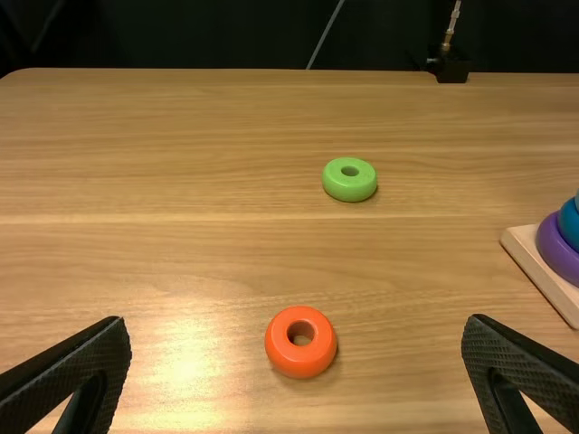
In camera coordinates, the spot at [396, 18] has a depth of 59.3 cm.
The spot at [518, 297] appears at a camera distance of 25.6 cm.
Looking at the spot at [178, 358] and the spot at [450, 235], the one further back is the spot at [450, 235].
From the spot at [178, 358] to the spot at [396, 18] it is 61.6 cm.
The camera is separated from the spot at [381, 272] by 27.0 cm.
